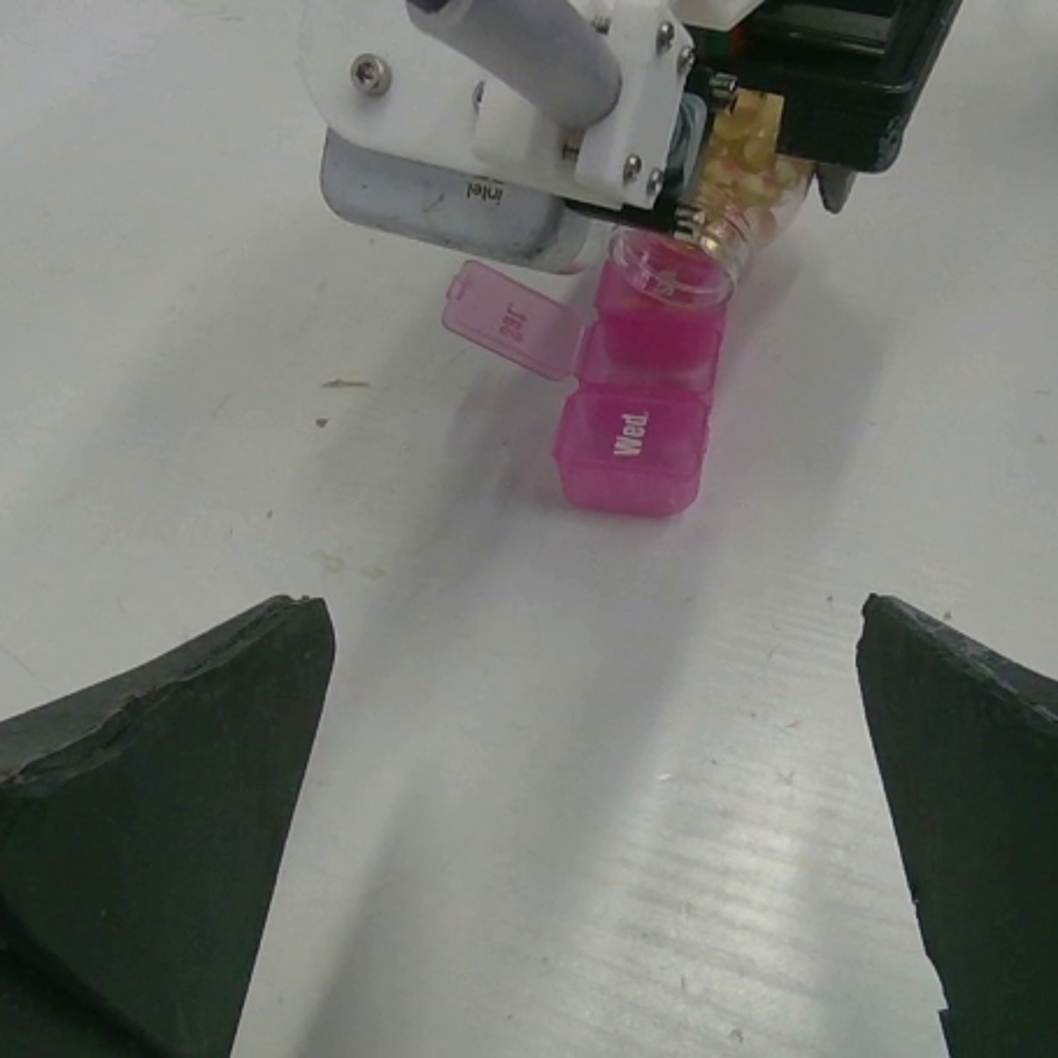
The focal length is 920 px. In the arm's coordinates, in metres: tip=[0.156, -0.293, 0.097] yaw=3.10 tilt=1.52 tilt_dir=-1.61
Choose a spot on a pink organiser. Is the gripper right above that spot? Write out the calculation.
Pink organiser: at (635, 424)
Going straight down, the gripper lands at: (619, 789)
Gap right in the image ≈ 0.007 m
Gap up in the image ≈ 0.089 m
Image right, in the arm's axes = (cos(yaw), sin(yaw)) = (cos(3.10), sin(3.10)) = (-0.999, 0.042)
Image up, in the arm's axes = (-sin(yaw), cos(yaw)) = (-0.042, -0.999)
Move = gap right × image right + gap up × image up = 0.007 × (-0.999, 0.042) + 0.089 × (-0.042, -0.999) = (-0.011, -0.089) m
New position = tip + move = (0.156, -0.293) + (-0.011, -0.089) = (0.145, -0.382) m
Length of the move = √((-0.011)² + (-0.089)²) = 0.090 m
Lined up (within 0.02 m)? 0.090 ≥ 0.02, so no
